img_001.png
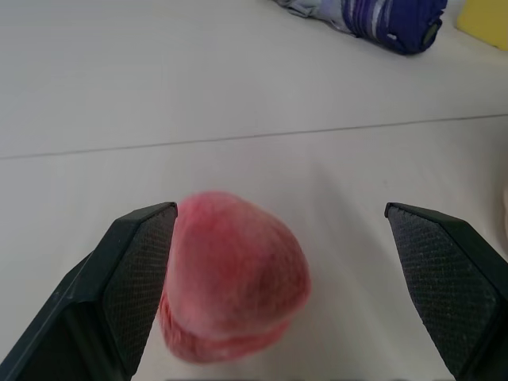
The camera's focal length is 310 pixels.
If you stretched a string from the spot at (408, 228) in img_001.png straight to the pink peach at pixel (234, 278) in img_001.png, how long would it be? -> 5.7 cm
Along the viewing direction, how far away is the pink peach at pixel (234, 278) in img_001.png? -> I'd say 10.7 cm.
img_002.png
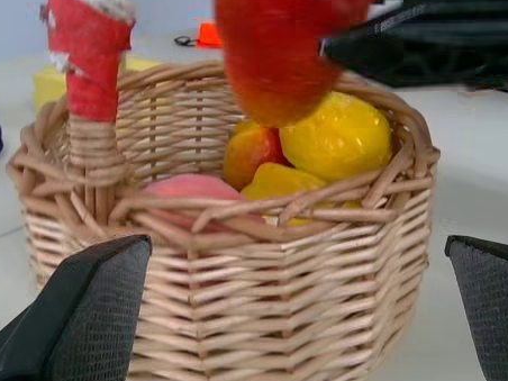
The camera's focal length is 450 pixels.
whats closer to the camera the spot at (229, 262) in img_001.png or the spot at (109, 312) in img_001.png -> Going with the spot at (109, 312) in img_001.png.
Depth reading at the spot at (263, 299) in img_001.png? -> Somewhere near 10.8 cm.
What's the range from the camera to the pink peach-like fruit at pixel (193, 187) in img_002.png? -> Approximately 18.2 cm.
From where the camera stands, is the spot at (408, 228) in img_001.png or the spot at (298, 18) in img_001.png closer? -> Closer: the spot at (408, 228) in img_001.png
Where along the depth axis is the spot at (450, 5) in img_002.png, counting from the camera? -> Looks like 13.0 cm.
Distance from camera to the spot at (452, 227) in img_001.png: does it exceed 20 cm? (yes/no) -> no
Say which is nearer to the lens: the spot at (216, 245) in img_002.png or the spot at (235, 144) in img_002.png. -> The spot at (216, 245) in img_002.png is the nearer one.
